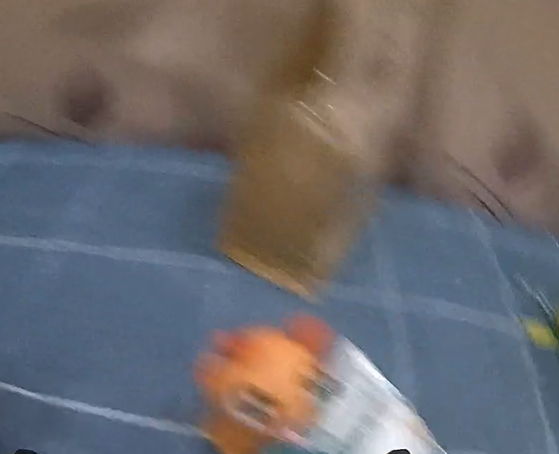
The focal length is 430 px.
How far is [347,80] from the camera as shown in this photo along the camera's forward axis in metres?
0.21

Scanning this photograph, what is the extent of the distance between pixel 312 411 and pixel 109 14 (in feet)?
1.22

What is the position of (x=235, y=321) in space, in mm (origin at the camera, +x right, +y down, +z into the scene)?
(-27, 58, 260)

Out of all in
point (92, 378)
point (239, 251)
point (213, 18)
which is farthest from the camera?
point (213, 18)

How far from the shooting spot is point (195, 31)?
0.36 m

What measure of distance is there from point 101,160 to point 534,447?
0.43 m

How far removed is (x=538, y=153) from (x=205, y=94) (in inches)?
13.70

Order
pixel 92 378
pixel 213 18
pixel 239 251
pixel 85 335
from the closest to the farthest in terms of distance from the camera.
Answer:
1. pixel 92 378
2. pixel 85 335
3. pixel 239 251
4. pixel 213 18

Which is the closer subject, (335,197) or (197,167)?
(335,197)

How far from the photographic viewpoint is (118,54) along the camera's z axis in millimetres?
375

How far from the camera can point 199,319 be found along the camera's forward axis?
256mm

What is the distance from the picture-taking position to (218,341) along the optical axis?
0.25 meters

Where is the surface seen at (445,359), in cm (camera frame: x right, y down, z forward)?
(11.4, 8.3, 26.7)

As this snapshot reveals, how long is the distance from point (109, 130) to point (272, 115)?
0.25m

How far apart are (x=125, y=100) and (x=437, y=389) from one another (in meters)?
0.38

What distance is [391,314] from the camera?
292 millimetres

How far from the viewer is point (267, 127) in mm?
251

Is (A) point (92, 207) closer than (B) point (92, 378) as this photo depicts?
No

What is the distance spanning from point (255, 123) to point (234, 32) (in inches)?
6.45

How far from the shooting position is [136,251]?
11.64 inches

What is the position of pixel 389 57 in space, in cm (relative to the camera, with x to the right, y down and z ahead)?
(7.6, -11.6, 27.0)

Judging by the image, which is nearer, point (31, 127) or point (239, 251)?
point (239, 251)

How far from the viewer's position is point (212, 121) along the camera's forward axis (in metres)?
0.42
